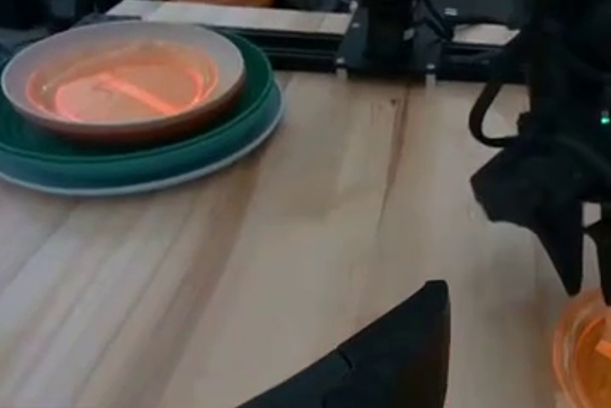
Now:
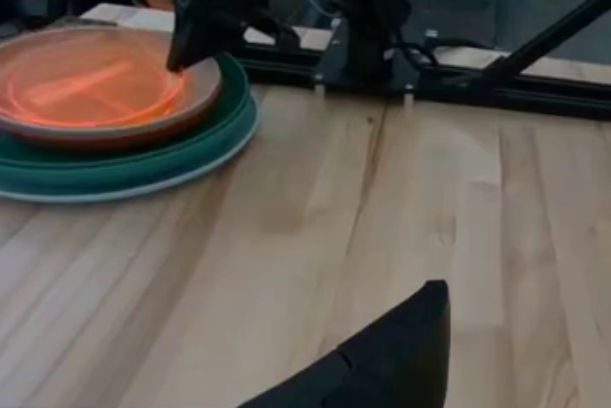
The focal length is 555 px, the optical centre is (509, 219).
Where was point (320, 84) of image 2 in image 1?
[342, 68]
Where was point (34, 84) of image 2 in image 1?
[69, 82]
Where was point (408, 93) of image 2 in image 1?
[430, 73]
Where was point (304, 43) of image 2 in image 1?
[324, 28]
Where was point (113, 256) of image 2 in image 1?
[150, 248]
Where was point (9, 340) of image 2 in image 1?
[58, 331]
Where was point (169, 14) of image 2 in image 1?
[192, 5]
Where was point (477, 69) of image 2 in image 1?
[497, 45]
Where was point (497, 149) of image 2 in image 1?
hidden
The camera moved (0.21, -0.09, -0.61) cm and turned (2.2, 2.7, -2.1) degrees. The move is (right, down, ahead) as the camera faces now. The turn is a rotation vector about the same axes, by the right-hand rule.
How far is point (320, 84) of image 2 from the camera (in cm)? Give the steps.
In image 1: (342, 68)
Lens distortion: small
Without the rotation = (342, 68) rotated by (-2.2, -2.7, 2.1) degrees = (320, 82)
Disparity in y = 82 - 84 = -2 px, too small to triangulate
Estimated depth ~ 68.1 cm
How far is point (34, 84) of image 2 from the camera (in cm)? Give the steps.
In image 1: (69, 82)
Lens distortion: too large to triangulate
Estimated depth ~ 51.1 cm
